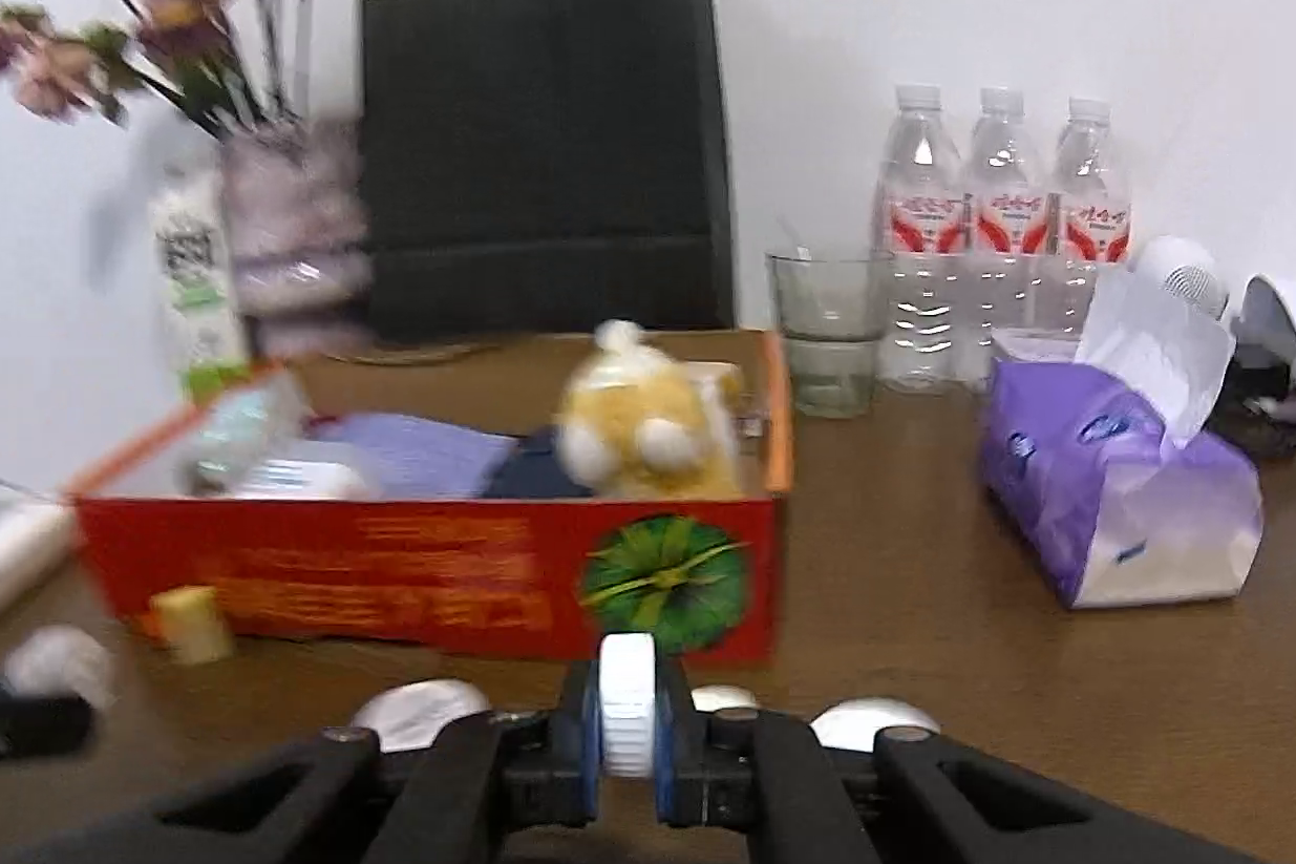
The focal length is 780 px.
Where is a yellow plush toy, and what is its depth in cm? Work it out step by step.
Location: (648, 424)
Edges: (560, 409), (729, 409)
Size in the image = 729 - 560 = 169 px
Real size ≈ 6.4 cm
Distance from the camera = focal length × real size / size in the image = 780 × 6.4 / 169 = 29.5 cm
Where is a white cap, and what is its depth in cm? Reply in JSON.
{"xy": [623, 656], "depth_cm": 13.2}
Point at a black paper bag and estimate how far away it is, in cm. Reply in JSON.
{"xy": [543, 183], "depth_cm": 47.2}
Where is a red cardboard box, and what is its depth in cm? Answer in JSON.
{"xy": [477, 576], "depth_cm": 27.2}
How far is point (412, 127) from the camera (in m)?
0.475
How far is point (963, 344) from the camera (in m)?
0.513
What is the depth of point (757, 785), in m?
0.083
